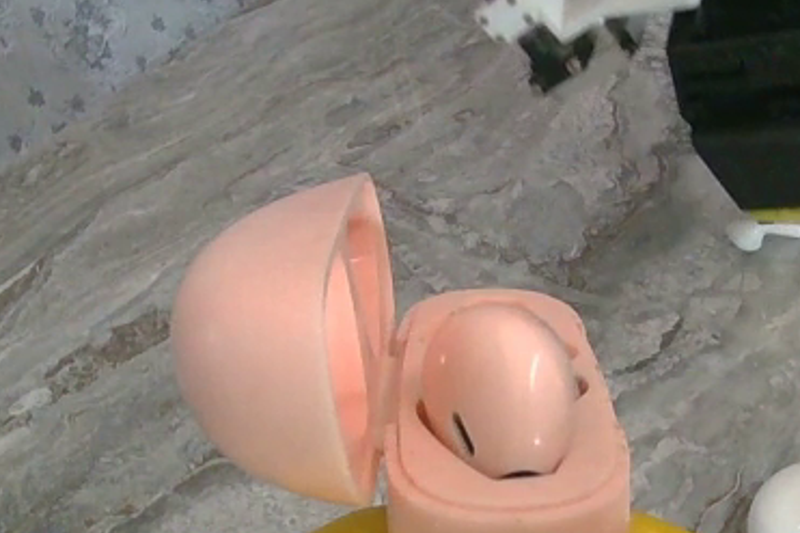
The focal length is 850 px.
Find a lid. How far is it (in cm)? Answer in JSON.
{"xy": [285, 305], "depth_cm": 7.0}
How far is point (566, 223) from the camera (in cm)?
40.1
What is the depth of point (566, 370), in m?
0.07
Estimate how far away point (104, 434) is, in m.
0.34
